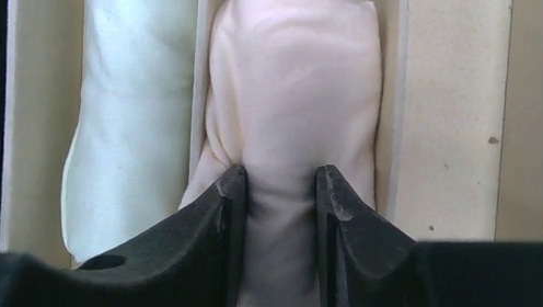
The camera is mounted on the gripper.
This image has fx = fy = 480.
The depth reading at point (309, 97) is 14.1 cm.
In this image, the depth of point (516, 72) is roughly 17.8 cm.
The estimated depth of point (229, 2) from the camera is 14.6 cm.
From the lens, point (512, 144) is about 17.9 cm away.
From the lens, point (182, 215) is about 10.3 cm away.
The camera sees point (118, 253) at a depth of 8.1 cm.
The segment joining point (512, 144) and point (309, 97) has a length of 9.3 cm.
